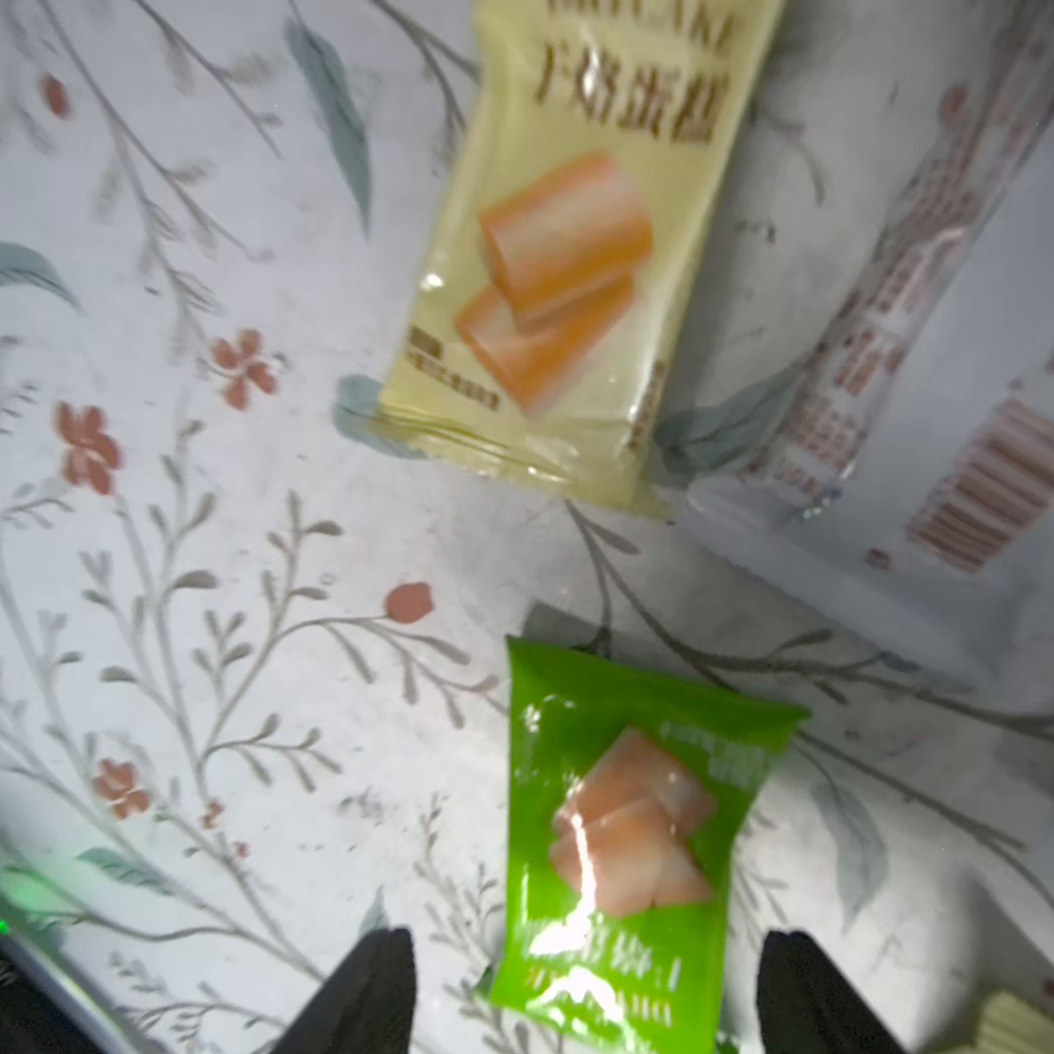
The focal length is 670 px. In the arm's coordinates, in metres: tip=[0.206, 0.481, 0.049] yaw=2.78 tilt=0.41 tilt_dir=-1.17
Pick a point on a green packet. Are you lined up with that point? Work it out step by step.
Green packet: pixel (644, 756)
Where the gripper would land: (627, 887)
Gap right in the picture ≈ 0.003 m
Gap up in the picture ≈ 0.021 m
Picture right, in the arm's axes = (cos(yaw), sin(yaw)) = (cos(2.78), sin(2.78)) = (-0.935, 0.354)
Picture up, in the arm's axes = (-sin(yaw), cos(yaw)) = (-0.354, -0.935)
Move = gap right × picture right + gap up × picture up = 0.003 × (-0.935, 0.354) + 0.021 × (-0.354, -0.935) = (-0.010, -0.019) m
Goal = tip + move = (0.206, 0.481) + (-0.010, -0.019) = (0.196, 0.462) m
Distance to move = √((-0.010)² + (-0.019)²) = 0.021 m
Lined up (within 0.02 m)? 0.021 ≥ 0.02, so no
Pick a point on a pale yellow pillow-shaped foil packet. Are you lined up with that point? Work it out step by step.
Pale yellow pillow-shaped foil packet: pixel (617, 85)
Where the gripper would land: (627, 887)
Gap right in the picture ≈ -0.001 m
Gap up in the picture ≈ 0.110 m
Picture right, in the arm's axes = (cos(yaw), sin(yaw)) = (cos(2.78), sin(2.78)) = (-0.935, 0.354)
Picture up, in the arm's axes = (-sin(yaw), cos(yaw)) = (-0.354, -0.935)
Move = gap right × picture right + gap up × picture up = -0.001 × (-0.935, 0.354) + 0.110 × (-0.354, -0.935) = (-0.038, -0.103) m
Goal = tip + move = (0.206, 0.481) + (-0.038, -0.103) = (0.168, 0.378) m
Distance to move = √((-0.038)² + (-0.103)²) = 0.110 m
Lined up (within 0.02 m)? 0.110 ≥ 0.02, so no
